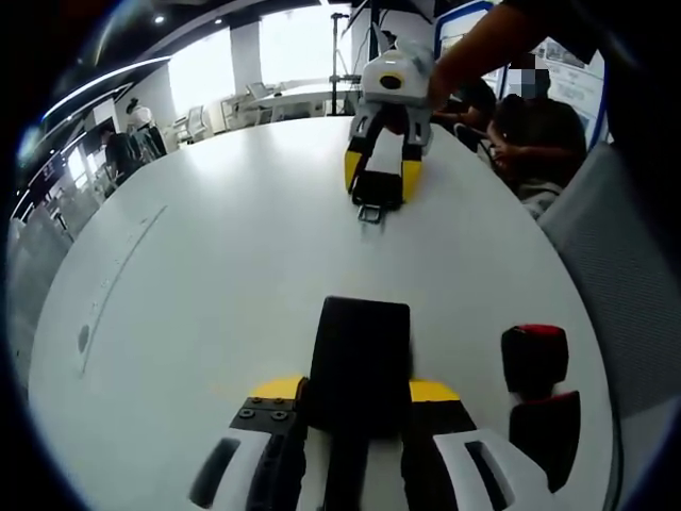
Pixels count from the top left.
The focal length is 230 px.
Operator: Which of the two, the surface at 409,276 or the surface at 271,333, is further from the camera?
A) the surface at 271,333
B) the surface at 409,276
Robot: B
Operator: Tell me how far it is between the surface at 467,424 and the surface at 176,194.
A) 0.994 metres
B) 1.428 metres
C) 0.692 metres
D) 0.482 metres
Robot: D
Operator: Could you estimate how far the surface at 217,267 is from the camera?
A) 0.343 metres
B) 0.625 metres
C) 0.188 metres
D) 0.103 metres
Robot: C
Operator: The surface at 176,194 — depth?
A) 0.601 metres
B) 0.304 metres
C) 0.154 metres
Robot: B
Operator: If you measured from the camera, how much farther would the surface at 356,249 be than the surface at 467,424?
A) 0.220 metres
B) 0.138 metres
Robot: B
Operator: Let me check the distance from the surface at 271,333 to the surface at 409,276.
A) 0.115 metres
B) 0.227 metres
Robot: A
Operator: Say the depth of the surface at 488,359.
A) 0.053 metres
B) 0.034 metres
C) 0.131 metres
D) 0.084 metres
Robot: C
